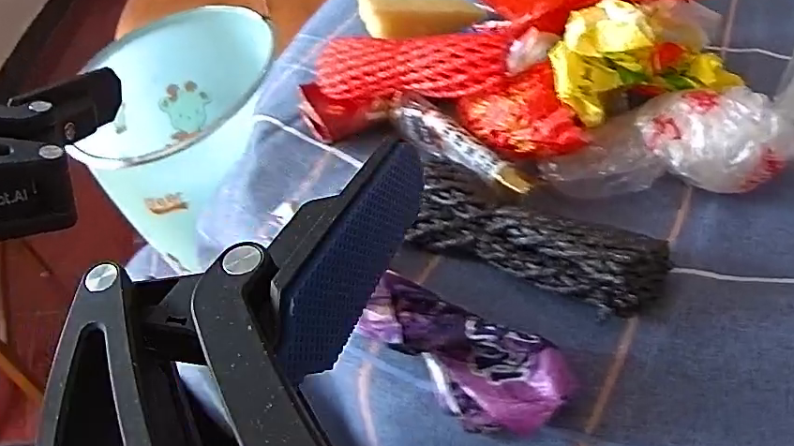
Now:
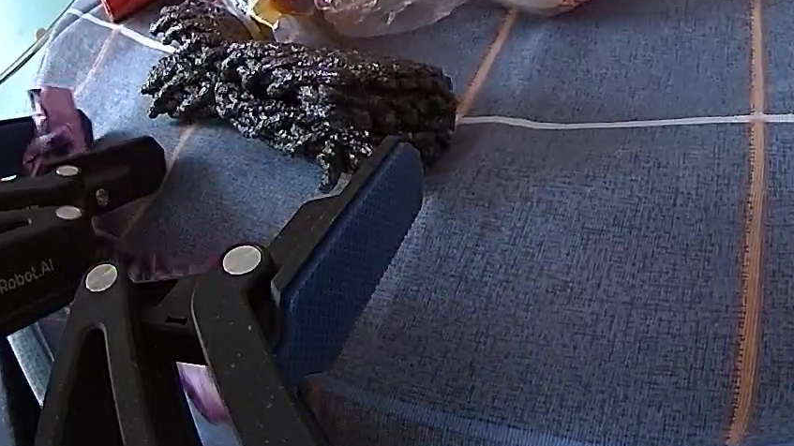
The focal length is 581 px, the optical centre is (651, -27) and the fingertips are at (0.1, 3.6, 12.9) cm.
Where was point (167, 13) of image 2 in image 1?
[423, 169]
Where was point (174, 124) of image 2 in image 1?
[423, 251]
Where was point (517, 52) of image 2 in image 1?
[699, 219]
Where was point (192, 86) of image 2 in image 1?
[455, 232]
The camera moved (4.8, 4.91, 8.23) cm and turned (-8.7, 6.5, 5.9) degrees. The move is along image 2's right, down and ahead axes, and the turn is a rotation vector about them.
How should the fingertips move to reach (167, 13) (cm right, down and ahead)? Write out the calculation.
Same point in image 1: (423, 169)
Lens distortion: too large to triangulate
Estimated depth ≈ 14.8 cm
Right of the camera ≈ -16.7 cm
Down from the camera ≈ 1.4 cm
Offset = (right, down, depth) - fingertips = (-16.7, 1.4, 14.8) - (0.1, 3.6, 12.9) = (-16.8, -2.2, 1.9) cm
Between the fingers? no
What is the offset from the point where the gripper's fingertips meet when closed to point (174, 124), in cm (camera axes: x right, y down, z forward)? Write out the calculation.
Same point in image 1: (423, 251)
Lens distortion: too large to triangulate
Estimated depth ≈ 14.4 cm
Right of the camera ≈ -16.4 cm
Down from the camera ≈ 5.2 cm
Offset = (right, down, depth) - fingertips = (-16.4, 5.2, 14.4) - (0.1, 3.6, 12.9) = (-16.5, 1.6, 1.5) cm
Between the fingers? no
